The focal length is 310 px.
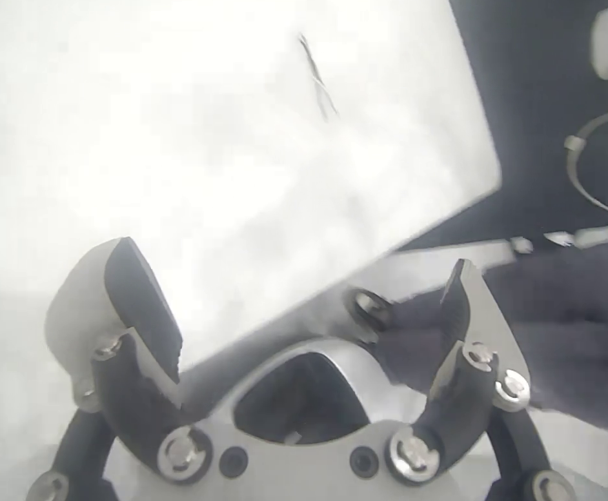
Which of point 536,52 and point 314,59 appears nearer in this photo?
point 314,59

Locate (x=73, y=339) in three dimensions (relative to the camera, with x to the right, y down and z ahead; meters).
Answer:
(-0.058, 0.022, 0.075)

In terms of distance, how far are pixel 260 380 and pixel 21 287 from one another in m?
0.541

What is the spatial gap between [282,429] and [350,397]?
0.174m

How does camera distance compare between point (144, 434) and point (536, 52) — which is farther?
point (536, 52)

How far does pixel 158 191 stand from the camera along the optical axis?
22.9 cm

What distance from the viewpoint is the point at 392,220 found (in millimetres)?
394

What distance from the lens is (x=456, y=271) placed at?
0.368 feet

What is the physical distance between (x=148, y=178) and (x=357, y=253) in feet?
0.729

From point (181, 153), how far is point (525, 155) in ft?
2.952

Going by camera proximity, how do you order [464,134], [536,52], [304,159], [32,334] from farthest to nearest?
[536,52] → [464,134] → [304,159] → [32,334]

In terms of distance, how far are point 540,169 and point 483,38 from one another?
0.378 metres

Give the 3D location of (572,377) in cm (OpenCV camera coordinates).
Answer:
(51.4, 24.3, 56.1)

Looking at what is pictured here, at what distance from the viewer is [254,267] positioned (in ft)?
0.885

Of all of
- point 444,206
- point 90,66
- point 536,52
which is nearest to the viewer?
point 90,66

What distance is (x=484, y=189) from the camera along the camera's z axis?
582 millimetres

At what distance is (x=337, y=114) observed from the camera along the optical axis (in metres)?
0.357

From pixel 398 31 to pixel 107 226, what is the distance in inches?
19.64

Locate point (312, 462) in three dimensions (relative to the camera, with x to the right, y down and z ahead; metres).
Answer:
(0.002, 0.041, 0.058)

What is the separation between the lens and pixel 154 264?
22.1 centimetres

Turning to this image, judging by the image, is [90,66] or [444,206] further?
[444,206]

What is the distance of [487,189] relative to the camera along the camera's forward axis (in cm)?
59.0

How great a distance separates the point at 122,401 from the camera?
0.064 meters
